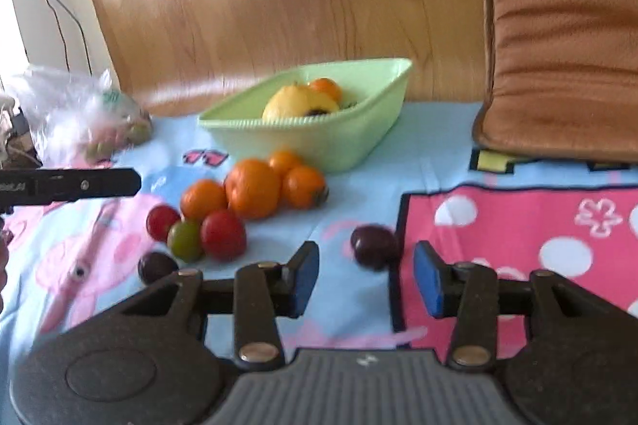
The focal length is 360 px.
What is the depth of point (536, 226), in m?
0.181
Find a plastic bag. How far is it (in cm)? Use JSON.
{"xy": [79, 110], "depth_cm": 41.5}
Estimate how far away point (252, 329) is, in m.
0.064
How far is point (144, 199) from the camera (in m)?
0.296
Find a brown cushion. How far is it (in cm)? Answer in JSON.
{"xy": [620, 38], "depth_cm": 28.7}
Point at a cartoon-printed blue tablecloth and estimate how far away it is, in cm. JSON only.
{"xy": [436, 163], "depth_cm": 26.1}
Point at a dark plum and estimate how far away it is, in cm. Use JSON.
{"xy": [374, 247], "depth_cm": 17.5}
